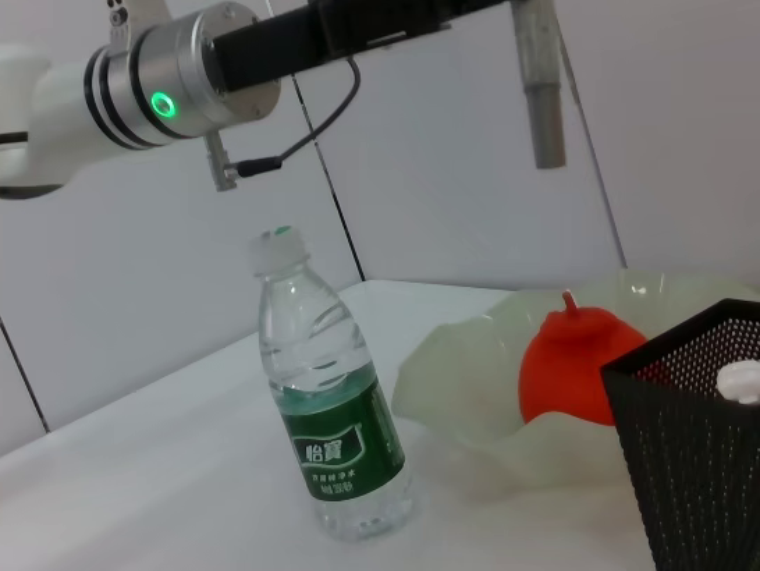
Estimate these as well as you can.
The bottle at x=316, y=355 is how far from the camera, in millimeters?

453

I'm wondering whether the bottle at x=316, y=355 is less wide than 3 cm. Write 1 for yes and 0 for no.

0

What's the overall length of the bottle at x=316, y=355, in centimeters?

17.8

